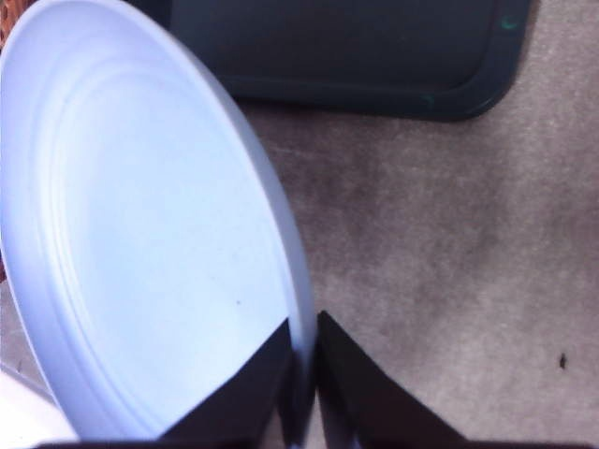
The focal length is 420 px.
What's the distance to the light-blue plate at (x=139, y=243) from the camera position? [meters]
approx. 0.176 m
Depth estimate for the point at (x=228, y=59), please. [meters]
approx. 0.238 m
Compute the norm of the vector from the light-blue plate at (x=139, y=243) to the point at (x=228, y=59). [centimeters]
approx. 12.0 cm
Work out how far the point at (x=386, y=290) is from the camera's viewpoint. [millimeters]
approx. 194 mm
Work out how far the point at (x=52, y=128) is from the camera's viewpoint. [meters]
approx. 0.183 m
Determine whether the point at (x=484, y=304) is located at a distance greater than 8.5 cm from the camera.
yes
